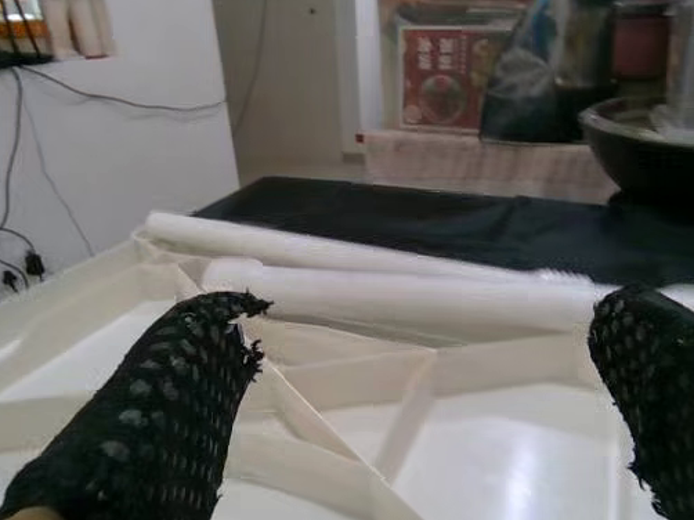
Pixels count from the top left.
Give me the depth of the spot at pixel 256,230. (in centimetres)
Depth: 49.2cm.
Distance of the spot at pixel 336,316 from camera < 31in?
Yes
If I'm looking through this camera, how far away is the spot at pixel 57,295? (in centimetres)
Around 45.6cm.
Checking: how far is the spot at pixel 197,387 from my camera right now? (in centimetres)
I'd estimate 7.7cm.
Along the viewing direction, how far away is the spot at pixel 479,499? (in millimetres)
Estimated at 236mm.
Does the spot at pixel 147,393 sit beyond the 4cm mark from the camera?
Yes
